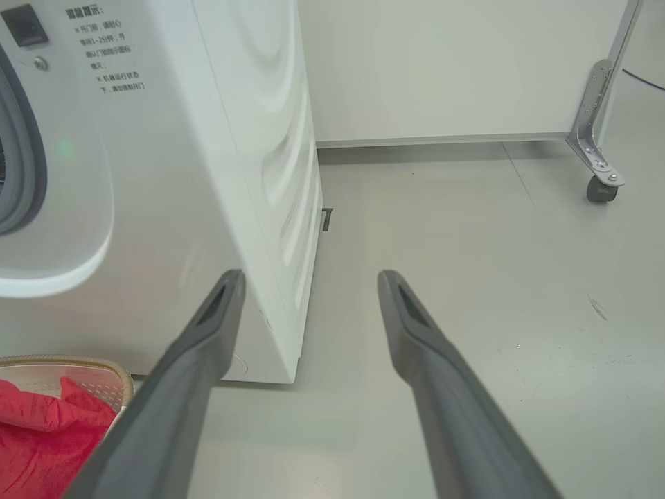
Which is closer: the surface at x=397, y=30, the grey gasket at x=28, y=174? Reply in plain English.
That would be the grey gasket at x=28, y=174.

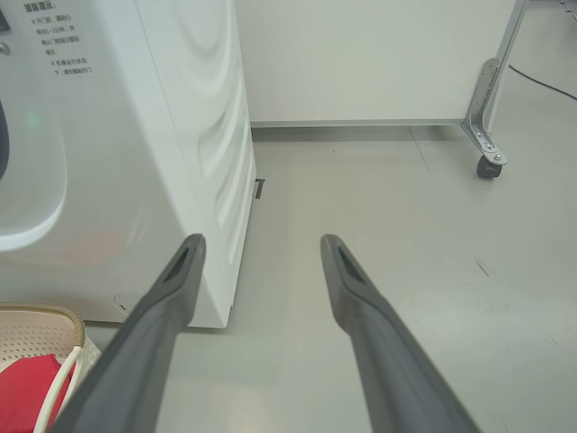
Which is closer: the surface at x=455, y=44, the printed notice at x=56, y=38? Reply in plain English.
That would be the printed notice at x=56, y=38.

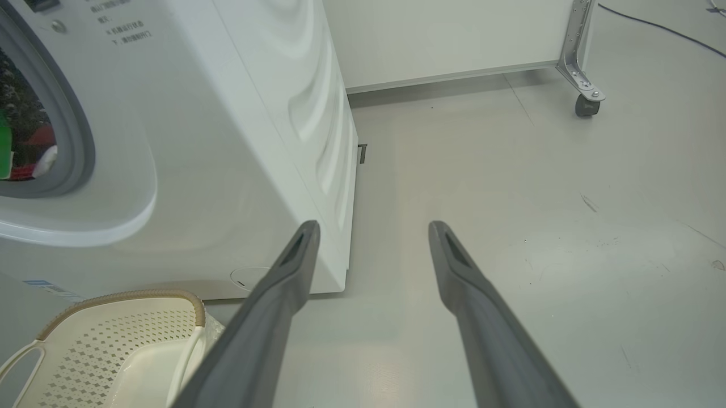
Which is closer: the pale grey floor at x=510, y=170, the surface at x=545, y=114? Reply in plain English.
That would be the pale grey floor at x=510, y=170.

